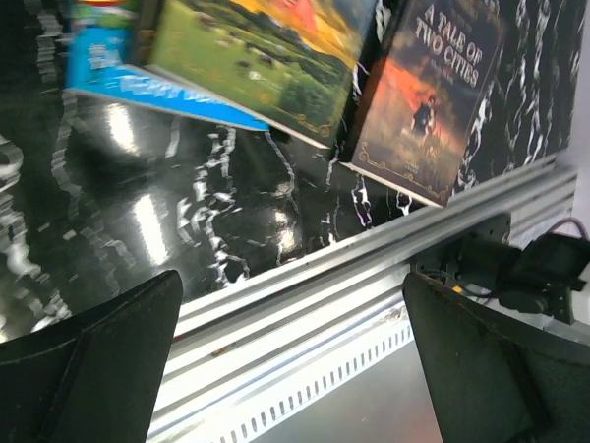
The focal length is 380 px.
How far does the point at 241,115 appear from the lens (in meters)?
0.273

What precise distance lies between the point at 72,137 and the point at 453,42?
0.349 meters

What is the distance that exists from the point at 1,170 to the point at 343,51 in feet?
0.794

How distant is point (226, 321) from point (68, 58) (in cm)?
22.7

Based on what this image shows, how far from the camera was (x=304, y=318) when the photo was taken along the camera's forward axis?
383 millimetres

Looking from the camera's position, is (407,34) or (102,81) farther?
(407,34)

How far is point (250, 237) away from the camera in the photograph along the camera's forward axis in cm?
32.9

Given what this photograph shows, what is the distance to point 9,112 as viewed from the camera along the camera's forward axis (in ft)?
0.732

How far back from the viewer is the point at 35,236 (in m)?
0.244

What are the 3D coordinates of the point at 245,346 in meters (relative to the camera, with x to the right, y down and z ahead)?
(-0.046, 0.115, 0.352)

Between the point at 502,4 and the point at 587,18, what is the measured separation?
221 mm

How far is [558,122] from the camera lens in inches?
22.45

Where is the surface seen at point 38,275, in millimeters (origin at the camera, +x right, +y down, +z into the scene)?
(-167, 35, 249)

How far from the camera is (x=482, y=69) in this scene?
0.408 meters

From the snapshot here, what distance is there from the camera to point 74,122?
241 millimetres

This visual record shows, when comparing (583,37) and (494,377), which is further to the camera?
(583,37)

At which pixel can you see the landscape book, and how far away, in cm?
(260, 57), 25.3 cm

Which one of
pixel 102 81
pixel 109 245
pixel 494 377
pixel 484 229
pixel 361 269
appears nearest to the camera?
pixel 494 377
